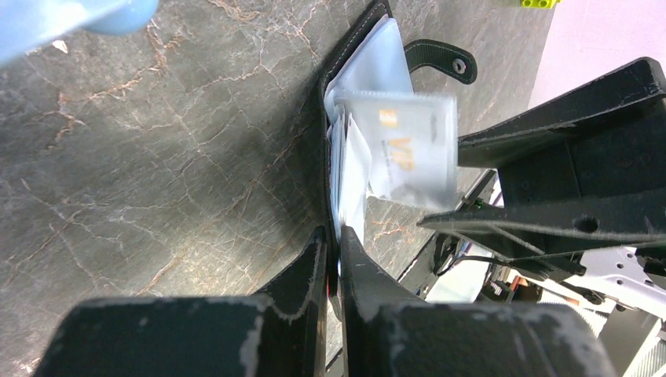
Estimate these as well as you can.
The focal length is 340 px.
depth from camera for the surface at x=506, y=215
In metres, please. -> Its depth is about 0.174m.
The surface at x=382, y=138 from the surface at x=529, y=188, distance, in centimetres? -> I'd say 11.0cm.
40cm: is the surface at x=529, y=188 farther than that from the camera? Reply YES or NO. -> NO
